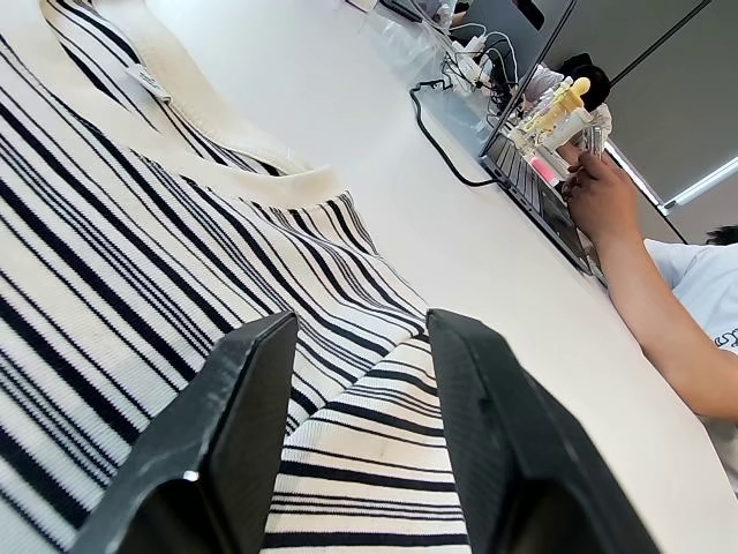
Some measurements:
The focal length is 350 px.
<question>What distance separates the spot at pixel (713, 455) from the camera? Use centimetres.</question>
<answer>I'd estimate 44.0 centimetres.</answer>
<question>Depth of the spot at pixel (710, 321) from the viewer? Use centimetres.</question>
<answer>It's about 57.7 centimetres away.</answer>
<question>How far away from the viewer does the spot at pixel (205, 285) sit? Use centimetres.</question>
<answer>Estimated at 11.9 centimetres.</answer>
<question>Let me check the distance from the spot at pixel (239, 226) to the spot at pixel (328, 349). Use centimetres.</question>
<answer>My estimate is 6.0 centimetres.</answer>
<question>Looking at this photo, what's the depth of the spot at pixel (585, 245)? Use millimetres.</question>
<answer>I'd say 604 millimetres.</answer>
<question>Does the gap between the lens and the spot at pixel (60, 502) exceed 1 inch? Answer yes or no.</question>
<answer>yes</answer>
